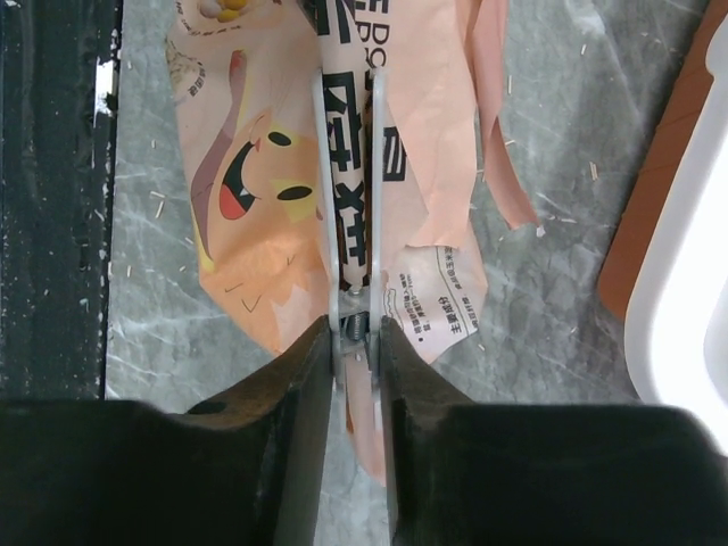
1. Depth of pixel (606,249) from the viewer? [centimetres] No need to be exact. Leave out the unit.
27
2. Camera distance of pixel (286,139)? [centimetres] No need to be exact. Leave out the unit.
17
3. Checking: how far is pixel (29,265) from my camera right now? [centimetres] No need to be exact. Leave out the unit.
26
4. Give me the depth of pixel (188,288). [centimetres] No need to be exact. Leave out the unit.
27
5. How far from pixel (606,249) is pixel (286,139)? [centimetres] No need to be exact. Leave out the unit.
21
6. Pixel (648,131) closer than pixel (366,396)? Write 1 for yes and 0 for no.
0
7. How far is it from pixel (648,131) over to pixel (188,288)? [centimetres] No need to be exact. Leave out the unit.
29
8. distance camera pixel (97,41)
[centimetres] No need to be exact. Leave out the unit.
25
